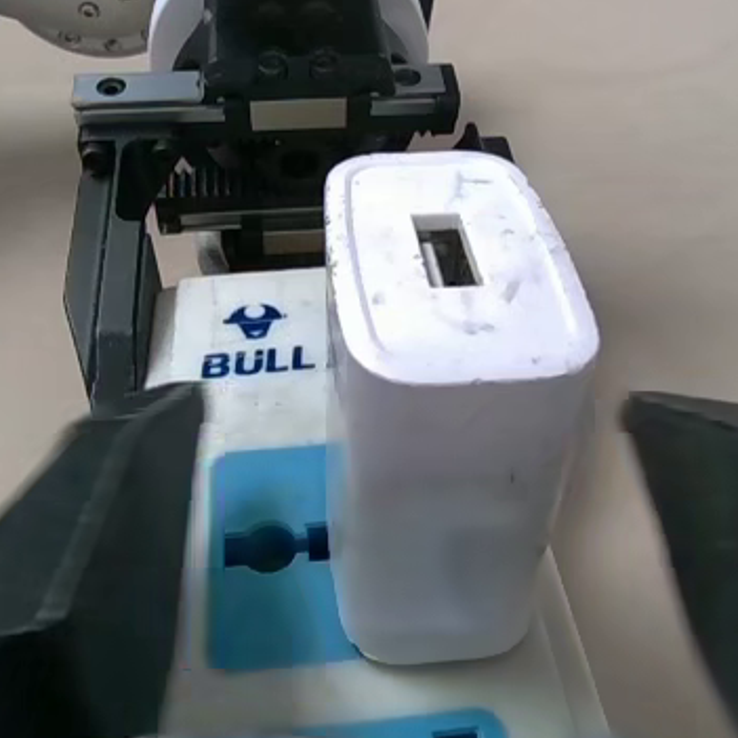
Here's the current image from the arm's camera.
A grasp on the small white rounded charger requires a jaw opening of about 0.027 m.
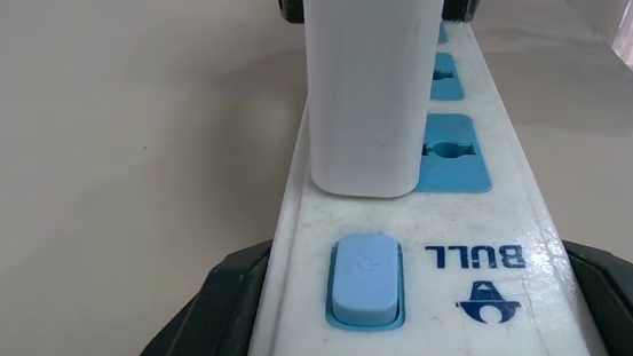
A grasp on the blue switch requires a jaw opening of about 0.012 m.
